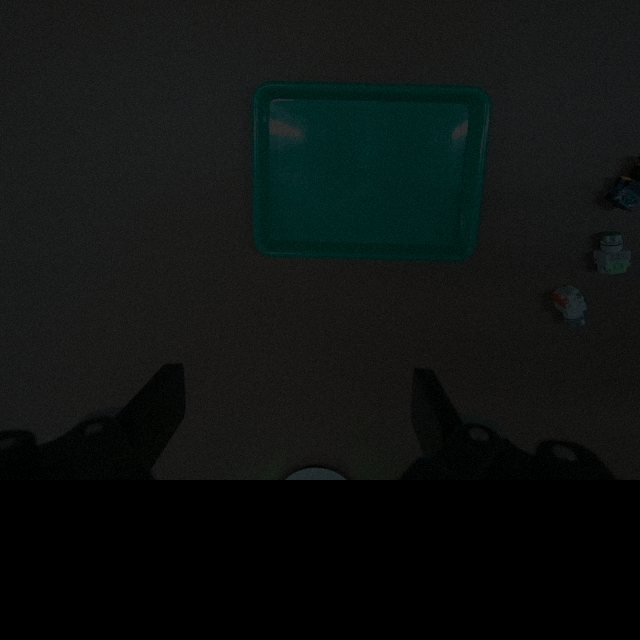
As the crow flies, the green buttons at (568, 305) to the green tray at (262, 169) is 0.516 meters.
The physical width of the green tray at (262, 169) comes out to 0.338 meters.
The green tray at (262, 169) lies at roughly 0.575 meters from the camera.
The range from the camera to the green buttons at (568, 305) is 0.599 meters.
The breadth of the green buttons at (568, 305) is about 0.041 meters.
